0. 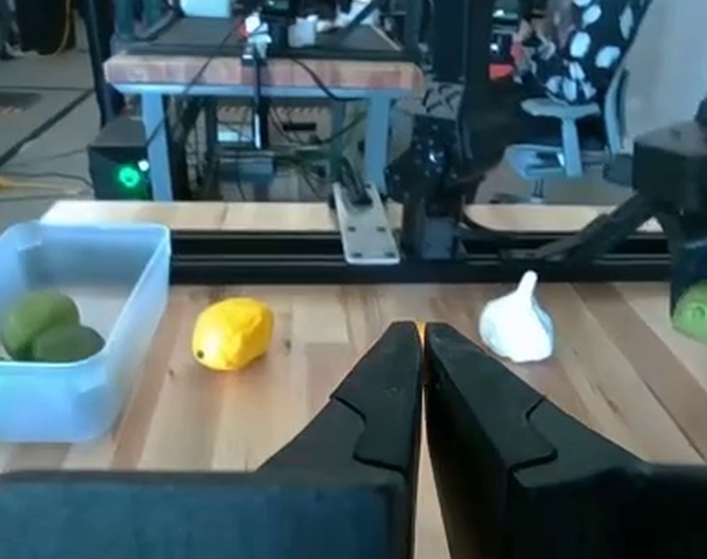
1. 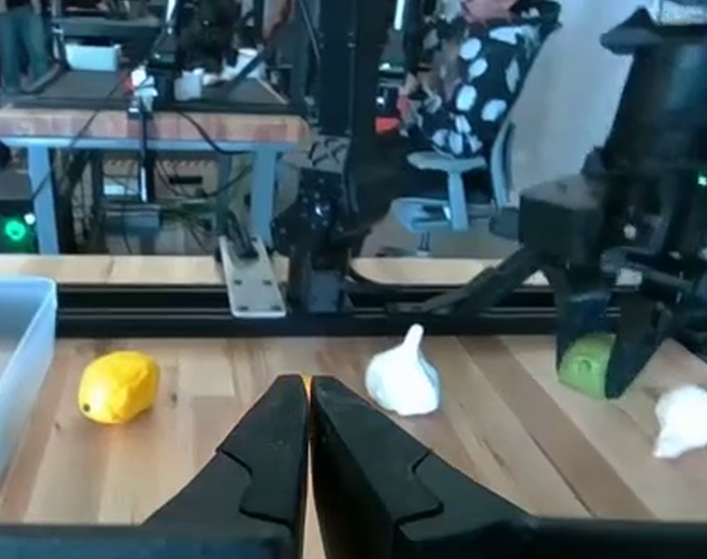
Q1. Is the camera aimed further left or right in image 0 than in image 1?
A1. left

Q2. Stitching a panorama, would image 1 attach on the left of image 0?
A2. no

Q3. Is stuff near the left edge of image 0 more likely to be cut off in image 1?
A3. yes

